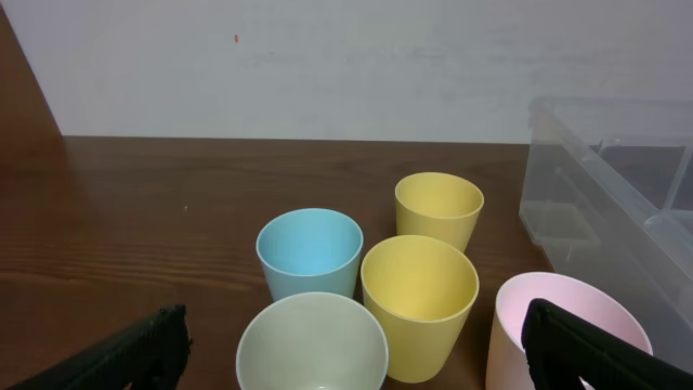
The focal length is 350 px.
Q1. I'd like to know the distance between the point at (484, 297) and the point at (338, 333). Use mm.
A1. Approx. 166 millimeters

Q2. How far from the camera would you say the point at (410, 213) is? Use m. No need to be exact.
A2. Approx. 0.29 meters

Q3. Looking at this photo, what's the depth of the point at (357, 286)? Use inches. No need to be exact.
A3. Approx. 11 inches

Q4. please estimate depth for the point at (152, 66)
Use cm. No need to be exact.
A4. Approx. 55 centimeters

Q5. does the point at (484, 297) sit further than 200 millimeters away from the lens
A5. Yes

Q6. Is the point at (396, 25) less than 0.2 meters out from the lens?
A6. No

